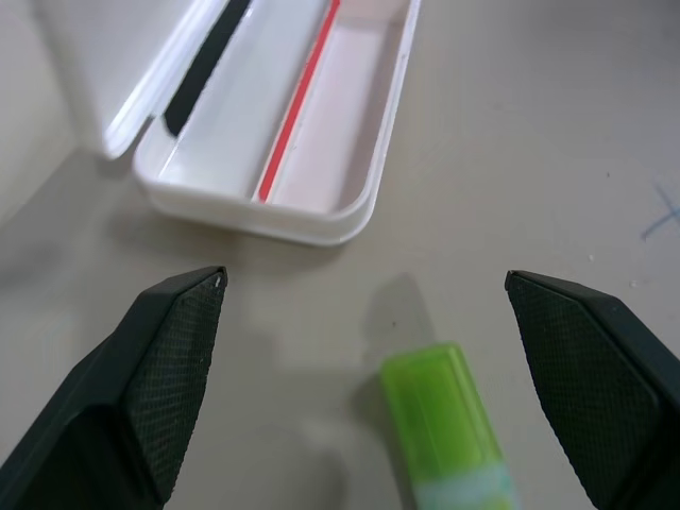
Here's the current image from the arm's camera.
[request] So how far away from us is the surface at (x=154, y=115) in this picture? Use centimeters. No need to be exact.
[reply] 16 cm
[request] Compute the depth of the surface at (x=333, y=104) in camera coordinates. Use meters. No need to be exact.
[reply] 0.18 m
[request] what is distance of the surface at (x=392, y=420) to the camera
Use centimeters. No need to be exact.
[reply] 12 cm
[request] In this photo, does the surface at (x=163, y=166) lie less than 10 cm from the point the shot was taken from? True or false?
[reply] false
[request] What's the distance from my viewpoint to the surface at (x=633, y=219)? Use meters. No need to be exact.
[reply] 0.15 m
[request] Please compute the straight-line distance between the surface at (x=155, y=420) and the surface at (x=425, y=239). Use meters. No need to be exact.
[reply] 0.10 m
